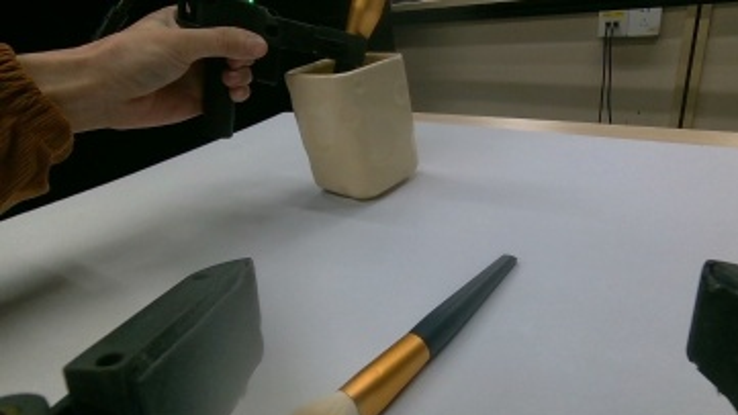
- Standing equally far from each, which of the gold ferrule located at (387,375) or the cream square cup would call for the shorter focal length to fill the shot? Return JSON.
- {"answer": "the cream square cup"}
- If a torch held at the camera lights two identical objects, which ends up lit more weakly, the cream square cup or the gold ferrule? Return JSON.
- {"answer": "the cream square cup"}
- If a label said the gold ferrule is shorter than the cream square cup, would the label be inaccurate? Return JSON.
- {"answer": "no"}
- If the photo is cropped starting at the lower edge, would the cream square cup be removed before the gold ferrule? Return JSON.
- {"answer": "no"}
